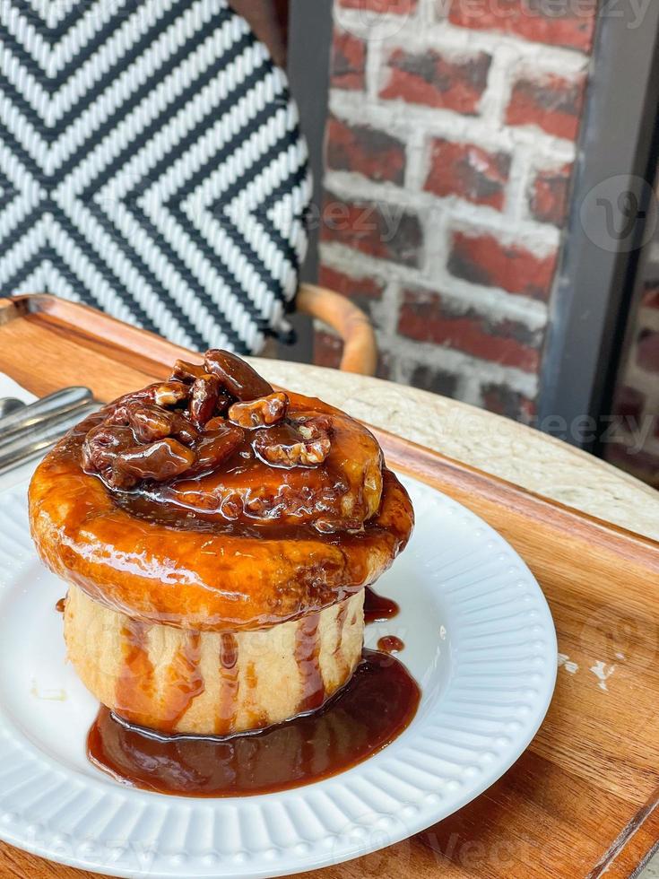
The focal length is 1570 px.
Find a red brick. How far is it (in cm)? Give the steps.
Pixel: (468, 331)
Edge pixels: (402, 308), (538, 354)
Size in the image = √((538 - 402)² + (354 - 308)²) = 144 px
Actual size ≈ 19.0 cm
Depth = focal length · actual size / size in the image = 1570 · 19.0 / 144 = 207.2 cm
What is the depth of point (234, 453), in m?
0.939
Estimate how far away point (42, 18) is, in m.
1.767
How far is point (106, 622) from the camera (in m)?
0.939
